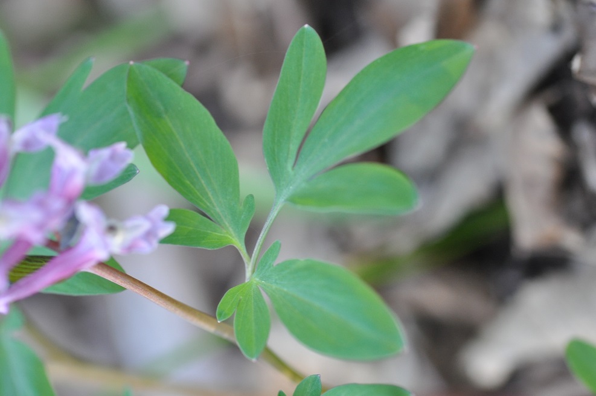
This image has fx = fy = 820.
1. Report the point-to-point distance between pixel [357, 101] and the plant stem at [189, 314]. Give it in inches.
Roughly 1.3 in.
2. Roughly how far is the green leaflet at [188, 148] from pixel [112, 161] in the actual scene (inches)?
Roughly 0.6 in.
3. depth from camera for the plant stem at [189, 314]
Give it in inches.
It's 4.1 in away.
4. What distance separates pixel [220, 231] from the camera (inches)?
4.2 in.
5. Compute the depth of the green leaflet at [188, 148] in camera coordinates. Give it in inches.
The depth is 4.1 in.
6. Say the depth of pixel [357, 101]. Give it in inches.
Looks like 4.0 in.
